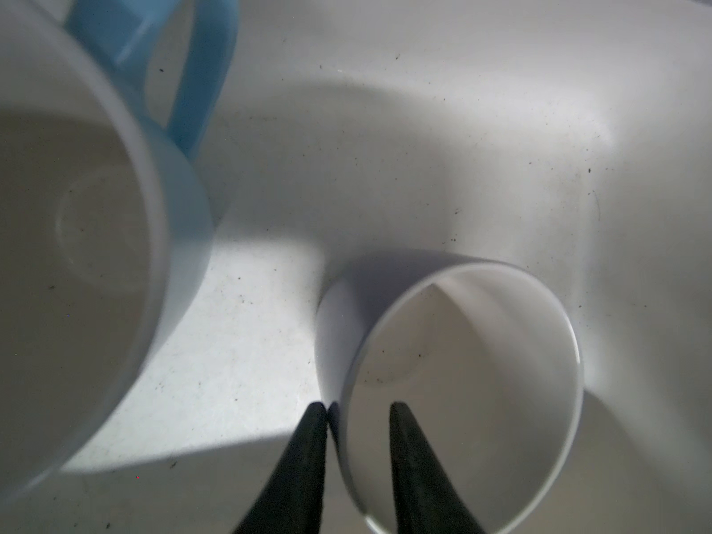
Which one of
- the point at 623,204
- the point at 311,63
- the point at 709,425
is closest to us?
the point at 311,63

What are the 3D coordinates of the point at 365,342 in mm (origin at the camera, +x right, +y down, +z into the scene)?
(3, 19, 83)

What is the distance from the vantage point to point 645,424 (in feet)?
0.652

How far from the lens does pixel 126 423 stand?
0.489 ft

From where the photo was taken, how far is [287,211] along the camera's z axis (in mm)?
155

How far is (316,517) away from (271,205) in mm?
122

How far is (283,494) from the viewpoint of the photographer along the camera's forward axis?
6.7 cm

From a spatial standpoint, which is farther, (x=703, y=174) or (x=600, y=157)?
(x=600, y=157)

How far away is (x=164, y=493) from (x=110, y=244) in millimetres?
119

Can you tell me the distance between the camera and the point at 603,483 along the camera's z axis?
8.00 inches

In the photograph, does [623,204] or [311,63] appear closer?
[311,63]

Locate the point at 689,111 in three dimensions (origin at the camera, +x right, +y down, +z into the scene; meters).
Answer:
(0.187, -0.081, 0.160)

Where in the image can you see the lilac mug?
[461, 398]

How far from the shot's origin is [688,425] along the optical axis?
178 millimetres

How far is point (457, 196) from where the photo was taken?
17.7cm

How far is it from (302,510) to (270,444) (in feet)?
0.391

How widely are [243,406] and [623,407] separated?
9.91 inches

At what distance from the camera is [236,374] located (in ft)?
0.522
